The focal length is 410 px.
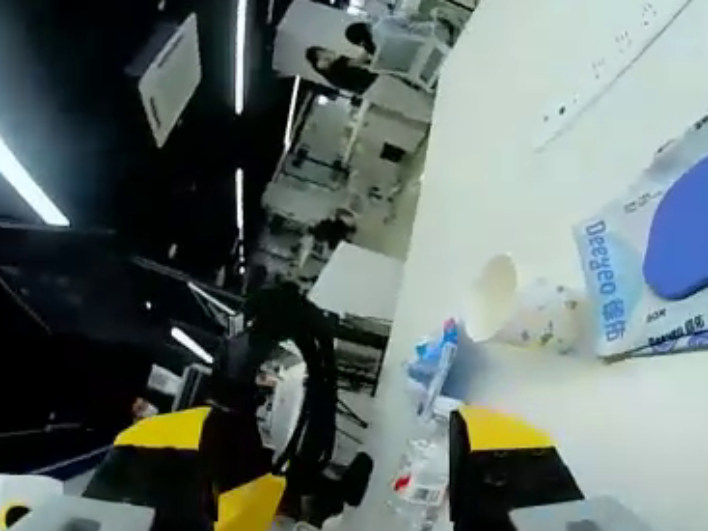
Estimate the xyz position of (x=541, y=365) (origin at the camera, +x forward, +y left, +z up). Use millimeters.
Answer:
(322, -163, -90)

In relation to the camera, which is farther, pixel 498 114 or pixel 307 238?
pixel 307 238

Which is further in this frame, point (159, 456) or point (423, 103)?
point (423, 103)

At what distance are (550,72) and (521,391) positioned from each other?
0.377 m

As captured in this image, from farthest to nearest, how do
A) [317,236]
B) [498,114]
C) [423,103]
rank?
[317,236] > [423,103] > [498,114]

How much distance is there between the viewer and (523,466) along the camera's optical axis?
0.255ft

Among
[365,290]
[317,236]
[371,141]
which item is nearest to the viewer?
[365,290]

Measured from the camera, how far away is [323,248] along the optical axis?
526.6 centimetres

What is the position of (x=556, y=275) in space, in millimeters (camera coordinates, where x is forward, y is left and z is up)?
(343, -186, -12)

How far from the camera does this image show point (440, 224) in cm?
71.5

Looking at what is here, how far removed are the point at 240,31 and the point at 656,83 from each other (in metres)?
4.702

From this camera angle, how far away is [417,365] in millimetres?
409

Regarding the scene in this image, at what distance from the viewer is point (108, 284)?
69.2 centimetres

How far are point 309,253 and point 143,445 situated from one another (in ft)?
17.156

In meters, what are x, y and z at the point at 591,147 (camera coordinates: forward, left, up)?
(0.327, -0.226, 0.105)

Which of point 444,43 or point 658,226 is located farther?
point 444,43

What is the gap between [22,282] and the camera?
647 mm

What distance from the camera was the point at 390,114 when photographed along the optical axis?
13.461 ft

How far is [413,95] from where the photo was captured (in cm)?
351.3

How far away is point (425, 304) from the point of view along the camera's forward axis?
26.36 inches

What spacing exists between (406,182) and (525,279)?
4538mm

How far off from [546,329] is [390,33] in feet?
9.329

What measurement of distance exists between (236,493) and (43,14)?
104.57 inches
